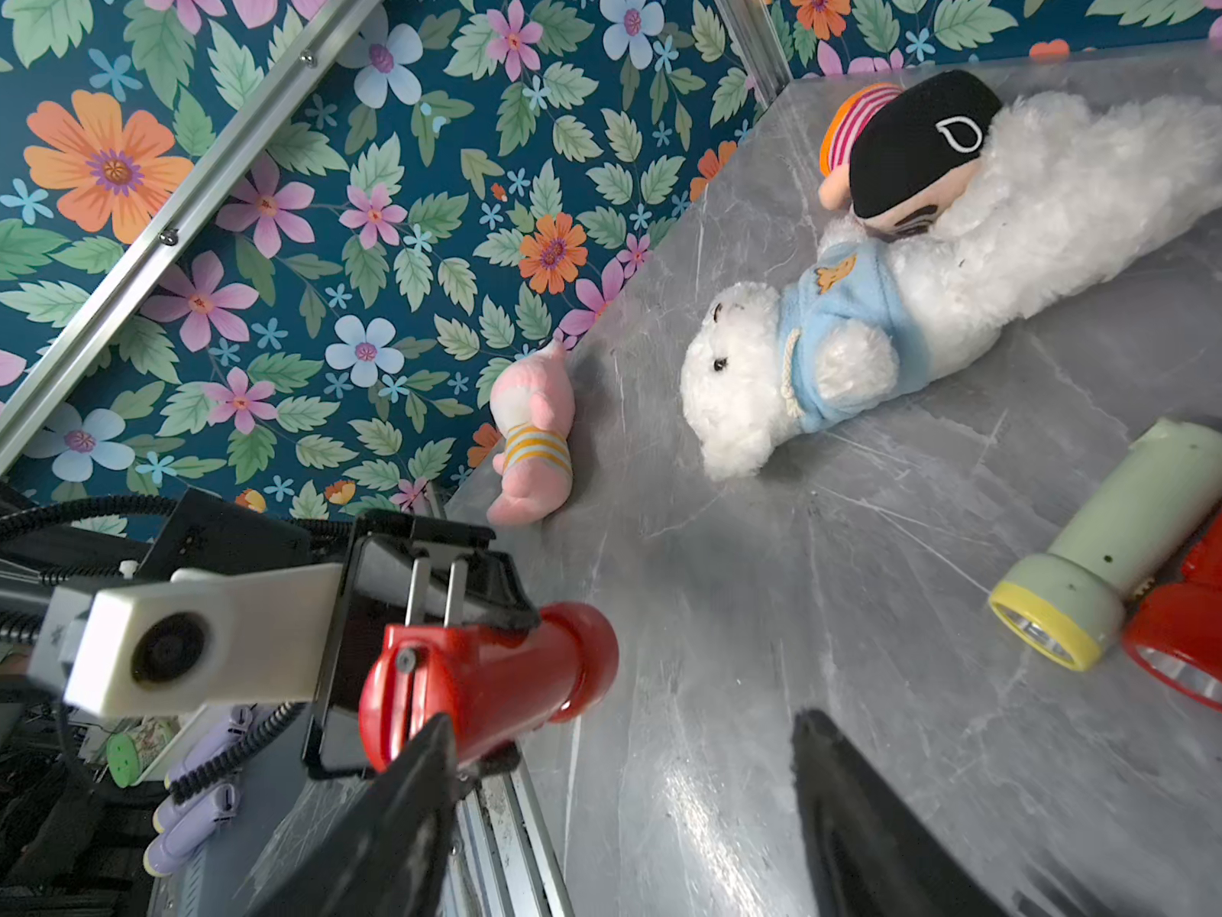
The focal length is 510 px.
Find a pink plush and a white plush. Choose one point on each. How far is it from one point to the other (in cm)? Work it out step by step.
Pink plush: pixel (534, 406), depth: about 52.9 cm
White plush: pixel (1088, 186), depth: about 24.0 cm
Gap across the image: about 31.1 cm
Depth gap = 52.9 - 24.0 = 28.9 cm
Straight-line distance = sqrt(gap across the image^2 + depth gap^2) = sqrt(31.1^2 + 28.9^2) = 42.5 cm
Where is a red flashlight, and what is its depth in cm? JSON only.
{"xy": [508, 682], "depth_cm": 15.8}
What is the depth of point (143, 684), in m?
0.155
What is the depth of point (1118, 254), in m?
0.244
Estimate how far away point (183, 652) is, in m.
0.163
